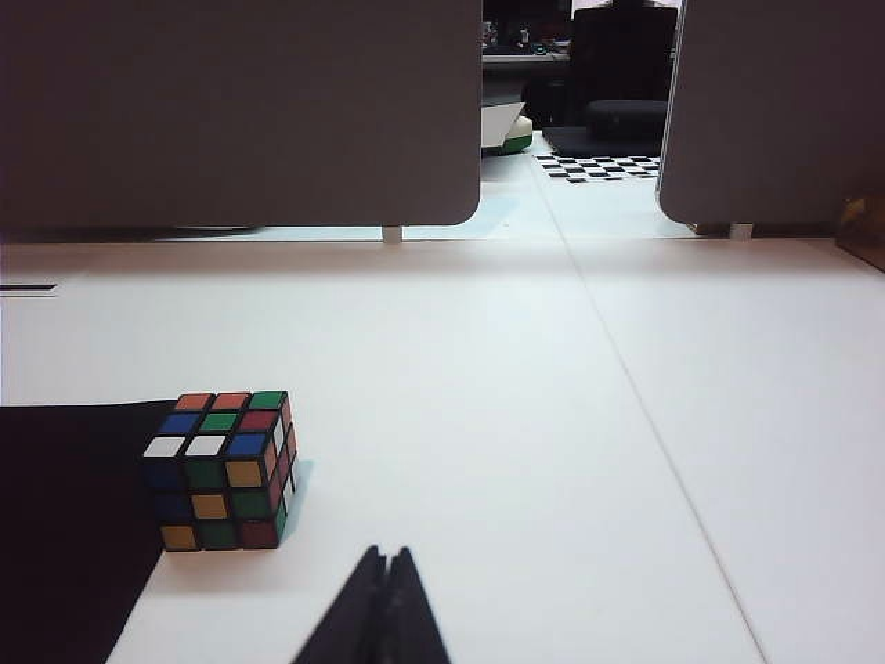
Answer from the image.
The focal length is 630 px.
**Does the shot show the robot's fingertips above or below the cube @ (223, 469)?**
Below

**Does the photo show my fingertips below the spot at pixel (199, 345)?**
Yes

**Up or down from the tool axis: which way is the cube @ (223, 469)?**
Down

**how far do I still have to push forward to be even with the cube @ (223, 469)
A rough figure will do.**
Roughly 15 centimeters

